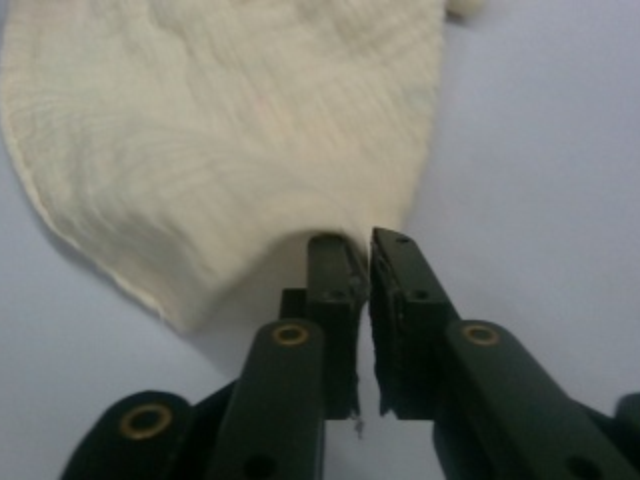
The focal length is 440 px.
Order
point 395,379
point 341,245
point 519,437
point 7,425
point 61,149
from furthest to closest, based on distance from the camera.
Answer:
1. point 61,149
2. point 7,425
3. point 341,245
4. point 395,379
5. point 519,437

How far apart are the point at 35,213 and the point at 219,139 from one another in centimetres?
7.3

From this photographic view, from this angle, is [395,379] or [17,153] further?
[17,153]

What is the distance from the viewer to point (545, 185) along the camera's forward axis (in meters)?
0.165

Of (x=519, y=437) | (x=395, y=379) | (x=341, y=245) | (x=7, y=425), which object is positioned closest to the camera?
(x=519, y=437)

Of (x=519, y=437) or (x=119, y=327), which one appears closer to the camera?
(x=519, y=437)

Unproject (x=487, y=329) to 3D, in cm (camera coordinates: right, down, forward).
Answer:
(2.8, 1.5, 7.1)

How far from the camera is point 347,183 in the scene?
0.156 metres

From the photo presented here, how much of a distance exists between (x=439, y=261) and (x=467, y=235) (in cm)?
1.6

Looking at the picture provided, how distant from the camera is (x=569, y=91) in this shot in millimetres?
187

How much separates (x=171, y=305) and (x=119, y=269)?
0.078 ft

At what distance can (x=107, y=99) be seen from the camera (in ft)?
0.588

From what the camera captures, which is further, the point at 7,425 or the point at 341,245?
the point at 7,425

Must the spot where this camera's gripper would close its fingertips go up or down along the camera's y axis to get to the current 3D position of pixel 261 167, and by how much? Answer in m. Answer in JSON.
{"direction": "up", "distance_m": 0.031}

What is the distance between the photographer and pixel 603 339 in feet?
0.456

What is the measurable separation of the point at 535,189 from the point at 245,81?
0.405ft

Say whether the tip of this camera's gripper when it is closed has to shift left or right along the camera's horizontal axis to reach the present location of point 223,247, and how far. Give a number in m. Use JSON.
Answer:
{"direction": "left", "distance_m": 0.038}

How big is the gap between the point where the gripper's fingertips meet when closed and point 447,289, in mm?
49

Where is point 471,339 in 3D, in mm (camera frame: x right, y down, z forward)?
(24, 16, 69)

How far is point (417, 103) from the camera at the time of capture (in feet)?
0.574

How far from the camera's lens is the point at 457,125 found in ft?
0.588

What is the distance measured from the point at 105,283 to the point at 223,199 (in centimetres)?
5.0

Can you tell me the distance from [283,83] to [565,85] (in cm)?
12.3

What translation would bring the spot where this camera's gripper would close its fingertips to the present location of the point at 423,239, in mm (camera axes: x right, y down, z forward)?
(27, -7, 41)

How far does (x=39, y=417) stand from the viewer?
131 millimetres

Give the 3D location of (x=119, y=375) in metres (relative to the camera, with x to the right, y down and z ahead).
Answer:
(-0.063, 0.043, 0.137)

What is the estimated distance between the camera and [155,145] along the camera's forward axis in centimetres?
15.8
